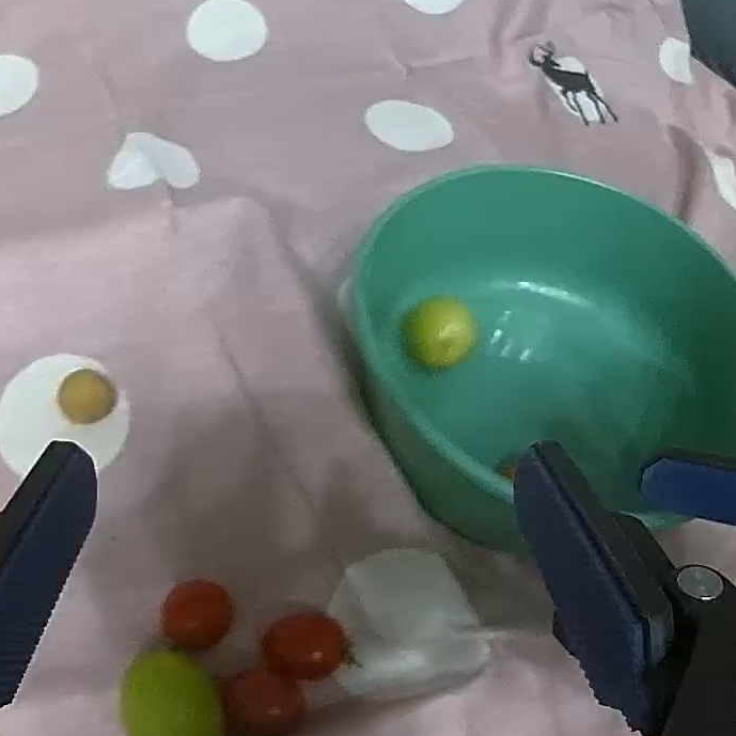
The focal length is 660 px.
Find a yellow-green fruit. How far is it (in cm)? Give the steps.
Location: (438, 331)
Edges: (405, 345), (474, 320)
Apparent size = sqrt((474 - 405)^2 + (345 - 320)^2) = 73 px
True size ≈ 3.7 cm
Depth = focal length * true size / apparent size = 660 * 3.7 / 73 = 33.5 cm
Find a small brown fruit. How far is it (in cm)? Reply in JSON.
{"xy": [85, 394], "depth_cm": 28.8}
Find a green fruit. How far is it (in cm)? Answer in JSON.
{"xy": [172, 713], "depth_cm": 18.2}
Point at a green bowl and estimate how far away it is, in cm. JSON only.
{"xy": [635, 386], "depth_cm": 33.0}
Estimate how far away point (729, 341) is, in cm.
28.9
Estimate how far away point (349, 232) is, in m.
0.405
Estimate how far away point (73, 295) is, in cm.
33.5
